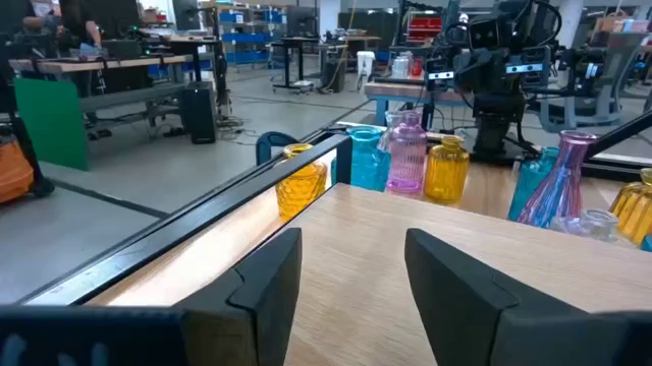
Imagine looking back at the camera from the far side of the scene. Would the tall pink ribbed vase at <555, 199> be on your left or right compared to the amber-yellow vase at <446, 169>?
left
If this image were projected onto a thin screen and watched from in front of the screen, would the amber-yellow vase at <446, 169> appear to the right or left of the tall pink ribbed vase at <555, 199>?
left
